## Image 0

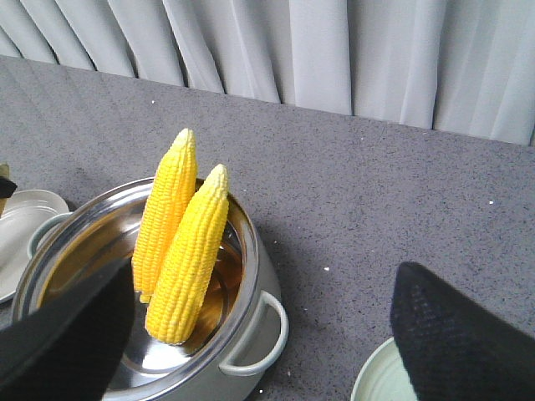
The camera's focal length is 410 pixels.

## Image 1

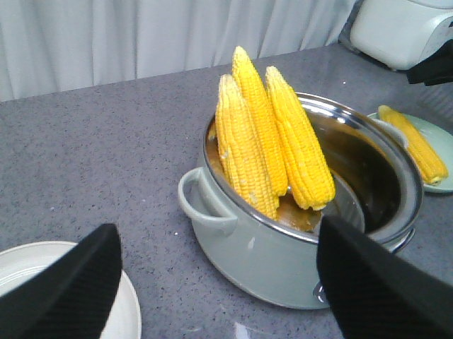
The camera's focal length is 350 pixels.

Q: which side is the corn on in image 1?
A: right
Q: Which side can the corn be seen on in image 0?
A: left
